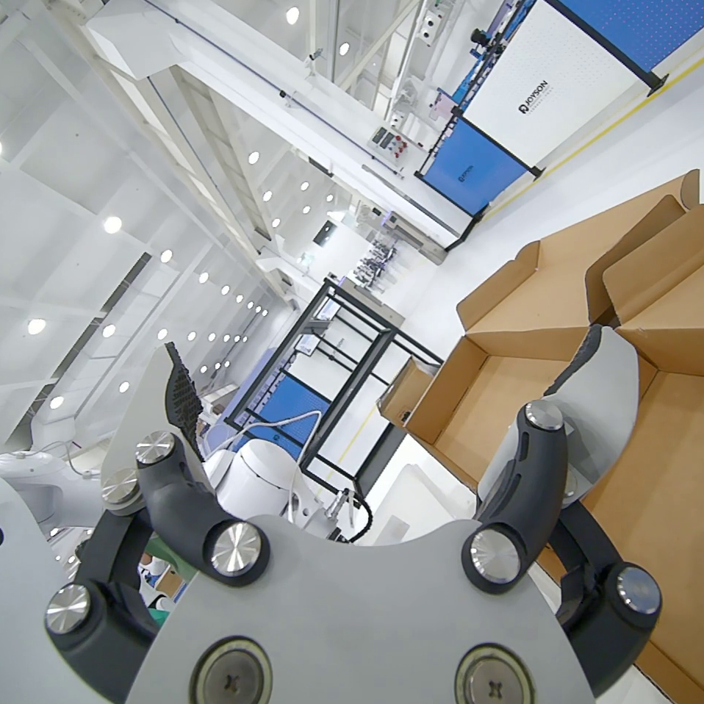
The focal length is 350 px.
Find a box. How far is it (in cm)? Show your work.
Pixel: (415, 375)
Endpoints: (387, 418), (422, 363)
Size in pixels = sqrt((422 - 387)**2 + (418 - 363)**2) = 65 px
Physical size ~ 29.2 cm
Depth = focal length * physical size / size in pixels = 350 * 29.2 / 65 = 157.2 cm
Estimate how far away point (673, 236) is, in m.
0.355
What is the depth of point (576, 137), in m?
3.419
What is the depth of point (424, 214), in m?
4.218
